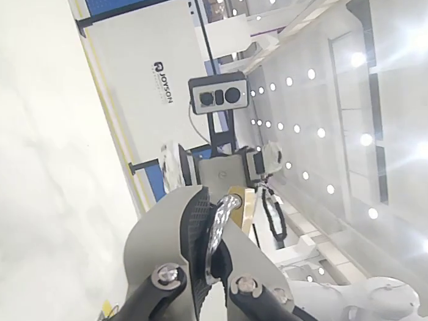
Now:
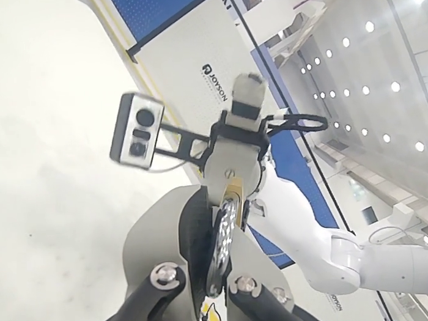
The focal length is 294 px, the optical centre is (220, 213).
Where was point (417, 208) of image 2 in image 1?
[318, 242]
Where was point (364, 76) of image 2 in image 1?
[297, 116]
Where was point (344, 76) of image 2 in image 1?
[281, 111]
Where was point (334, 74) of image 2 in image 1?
[273, 106]
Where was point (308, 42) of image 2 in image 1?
[257, 71]
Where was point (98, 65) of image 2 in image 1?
[52, 32]
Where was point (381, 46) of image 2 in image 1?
[317, 93]
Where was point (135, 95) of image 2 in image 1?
moved
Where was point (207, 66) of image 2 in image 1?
[159, 64]
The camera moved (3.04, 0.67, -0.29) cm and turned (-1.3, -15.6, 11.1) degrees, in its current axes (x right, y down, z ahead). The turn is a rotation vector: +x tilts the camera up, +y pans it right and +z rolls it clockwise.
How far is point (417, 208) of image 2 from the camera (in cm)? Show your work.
Same point in image 1: (318, 242)
Lens distortion: too large to triangulate
Estimated depth ≈ 559.8 cm
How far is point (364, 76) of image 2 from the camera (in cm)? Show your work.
Same point in image 1: (297, 116)
Lens distortion: small
Corrected for the turn = (297, 116) rotated by (1.3, 15.6, -11.1) degrees = (368, 74)
Parallax in x = 368 − 364 = 4 px, too small to triangulate
Estimated depth ≈ 609.8 cm
